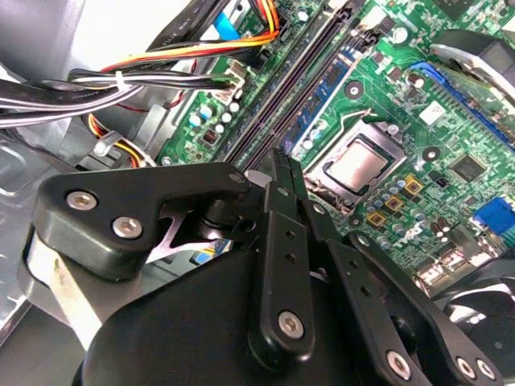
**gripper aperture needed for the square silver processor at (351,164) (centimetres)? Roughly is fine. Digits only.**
6

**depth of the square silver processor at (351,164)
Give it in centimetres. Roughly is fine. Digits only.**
22

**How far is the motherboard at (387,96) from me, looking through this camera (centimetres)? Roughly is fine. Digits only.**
20

